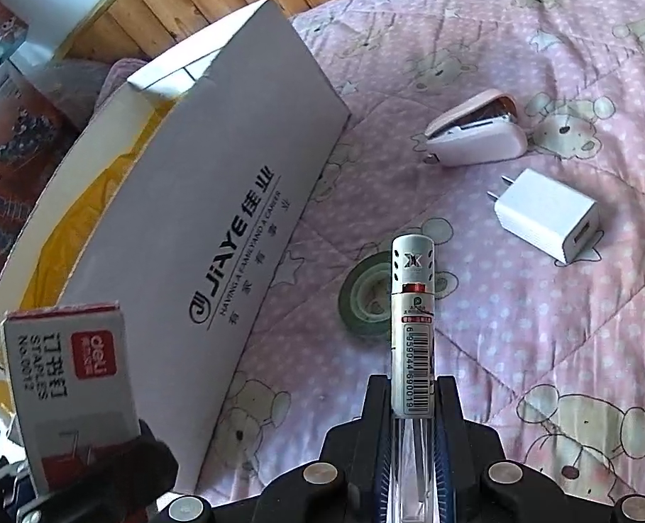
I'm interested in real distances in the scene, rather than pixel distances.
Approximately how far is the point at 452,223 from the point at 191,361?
16.3 centimetres

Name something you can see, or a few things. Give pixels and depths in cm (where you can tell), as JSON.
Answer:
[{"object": "clear lighter", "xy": [414, 320]}, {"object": "tape roll", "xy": [367, 302], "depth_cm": 22.4}, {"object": "pink stapler", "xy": [477, 132], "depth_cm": 22.6}, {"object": "white charger", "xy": [548, 214], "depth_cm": 17.5}]

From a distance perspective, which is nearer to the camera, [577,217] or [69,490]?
[69,490]

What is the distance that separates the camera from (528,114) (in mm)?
238

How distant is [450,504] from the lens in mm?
71

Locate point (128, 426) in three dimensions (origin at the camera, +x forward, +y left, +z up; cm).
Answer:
(11.4, 5.9, -4.7)

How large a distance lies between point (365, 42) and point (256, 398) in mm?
354

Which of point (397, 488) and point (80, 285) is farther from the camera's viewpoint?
point (80, 285)

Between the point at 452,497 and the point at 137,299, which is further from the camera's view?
the point at 137,299

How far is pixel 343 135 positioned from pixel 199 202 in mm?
142

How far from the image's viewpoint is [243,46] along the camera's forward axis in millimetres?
250

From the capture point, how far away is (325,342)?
23.3cm

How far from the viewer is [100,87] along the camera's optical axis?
2.560 feet

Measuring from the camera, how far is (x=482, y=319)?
18.9 centimetres

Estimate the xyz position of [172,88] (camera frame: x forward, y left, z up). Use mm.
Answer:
(388, 153, 166)

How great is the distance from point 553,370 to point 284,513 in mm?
136

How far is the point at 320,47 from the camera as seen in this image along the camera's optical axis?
0.460 meters

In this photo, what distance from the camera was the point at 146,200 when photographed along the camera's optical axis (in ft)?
0.685
